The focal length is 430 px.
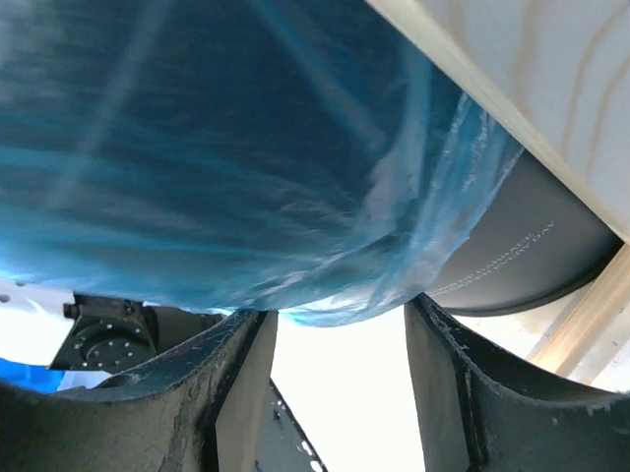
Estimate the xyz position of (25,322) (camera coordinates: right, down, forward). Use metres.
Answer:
(-0.215, 0.064, 0.333)

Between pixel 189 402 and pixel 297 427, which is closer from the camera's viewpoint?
pixel 189 402

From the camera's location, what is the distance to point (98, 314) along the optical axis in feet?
1.20

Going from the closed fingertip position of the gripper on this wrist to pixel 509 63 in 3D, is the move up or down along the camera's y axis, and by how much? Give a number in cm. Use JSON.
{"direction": "up", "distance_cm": 4.4}

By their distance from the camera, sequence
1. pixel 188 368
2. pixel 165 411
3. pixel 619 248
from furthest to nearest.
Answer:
pixel 619 248 > pixel 188 368 > pixel 165 411

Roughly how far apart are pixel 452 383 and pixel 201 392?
0.05m

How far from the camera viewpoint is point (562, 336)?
22.0 centimetres

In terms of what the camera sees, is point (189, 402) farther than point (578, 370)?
No

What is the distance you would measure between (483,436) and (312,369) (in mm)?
307

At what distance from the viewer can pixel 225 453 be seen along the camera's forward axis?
0.09m

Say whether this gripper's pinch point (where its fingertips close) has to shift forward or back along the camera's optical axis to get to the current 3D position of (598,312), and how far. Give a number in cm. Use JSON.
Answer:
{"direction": "forward", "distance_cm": 5.8}

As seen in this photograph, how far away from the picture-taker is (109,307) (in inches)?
14.96

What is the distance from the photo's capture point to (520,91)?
0.191ft

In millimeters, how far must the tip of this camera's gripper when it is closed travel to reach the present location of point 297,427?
253

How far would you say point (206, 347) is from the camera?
3.71 inches

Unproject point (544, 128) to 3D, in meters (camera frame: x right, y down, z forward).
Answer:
(0.038, -0.018, 0.068)

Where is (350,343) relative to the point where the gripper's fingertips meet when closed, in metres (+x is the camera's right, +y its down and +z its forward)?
(0.019, 0.063, 0.182)

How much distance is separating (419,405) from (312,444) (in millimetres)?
256

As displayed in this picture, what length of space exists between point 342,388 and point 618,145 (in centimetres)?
28.3

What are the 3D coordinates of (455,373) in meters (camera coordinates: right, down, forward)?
(0.027, 0.027, 0.080)

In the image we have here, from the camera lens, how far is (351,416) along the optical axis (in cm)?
31.9

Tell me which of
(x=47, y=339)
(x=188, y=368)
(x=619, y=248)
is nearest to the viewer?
(x=188, y=368)

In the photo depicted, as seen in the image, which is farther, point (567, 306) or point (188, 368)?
point (567, 306)

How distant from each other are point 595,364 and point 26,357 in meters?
0.40

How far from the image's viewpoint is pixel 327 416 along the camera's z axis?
1.105 feet

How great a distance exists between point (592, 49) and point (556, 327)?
0.669 ft

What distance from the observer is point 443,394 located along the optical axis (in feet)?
0.30
